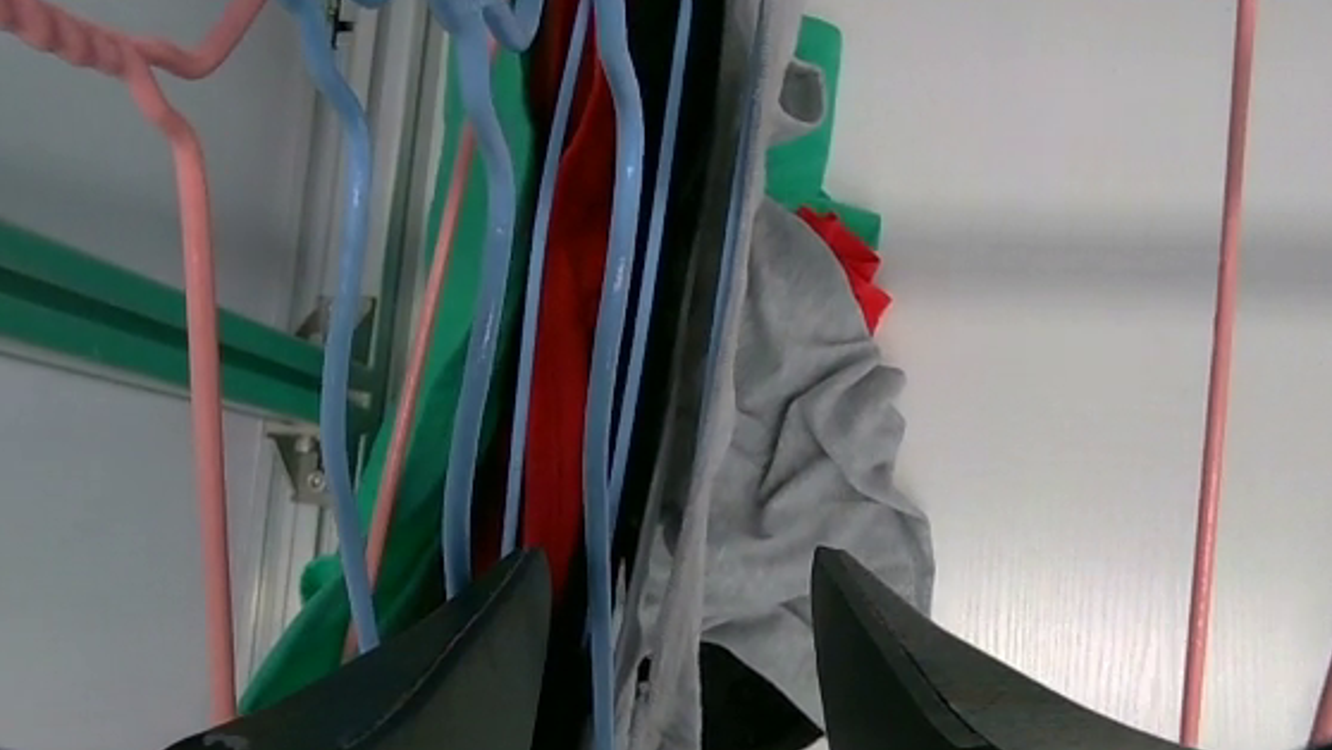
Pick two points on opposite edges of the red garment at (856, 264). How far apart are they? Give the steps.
True size ≈ 6.2 cm
Edge pixels: (825, 213), (885, 311)
Apparent size = sqrt((885 - 825)^2 + (311 - 213)^2) = 115 px
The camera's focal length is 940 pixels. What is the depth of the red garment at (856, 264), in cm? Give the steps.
Distance from the camera = focal length * true size / apparent size = 940 * 6.2 / 115 = 50.7 cm
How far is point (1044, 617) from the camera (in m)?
0.496
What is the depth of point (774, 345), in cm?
47.0
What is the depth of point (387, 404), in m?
0.537
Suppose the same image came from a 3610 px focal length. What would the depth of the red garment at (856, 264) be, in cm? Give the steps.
Distance from the camera = focal length * true size / apparent size = 3610 * 6.2 / 115 = 194.6 cm
